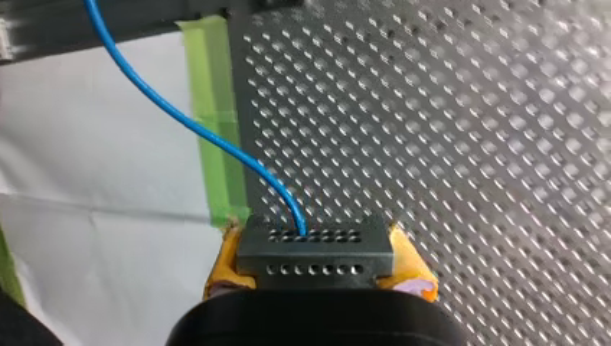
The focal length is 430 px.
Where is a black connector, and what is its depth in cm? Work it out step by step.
Location: (317, 260)
Opposite edges: (238, 253), (392, 251)
Span in the image = √((392 - 238)² + (253 - 251)²) = 154 px
True span ≈ 3.9 cm
Depth = focal length × true span / span in the image = 430 × 3.9 / 154 = 10.9 cm
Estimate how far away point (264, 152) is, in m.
0.433
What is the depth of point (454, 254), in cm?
39.0
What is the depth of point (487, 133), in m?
0.352
